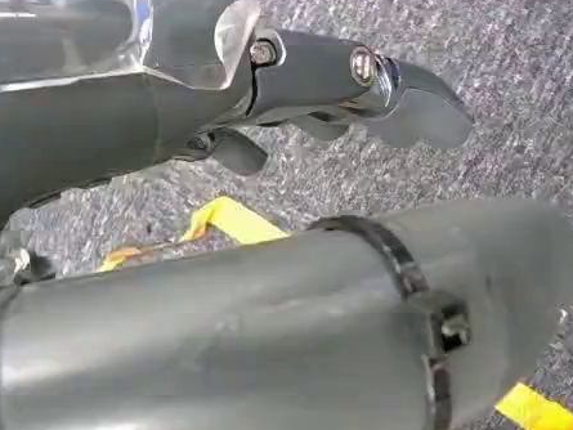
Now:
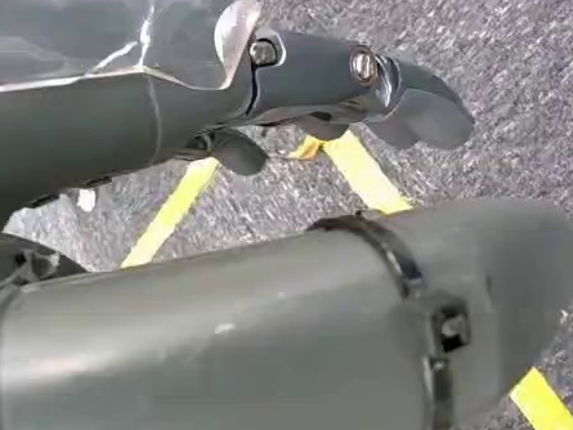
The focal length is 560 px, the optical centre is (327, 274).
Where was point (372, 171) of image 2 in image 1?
[263, 228]
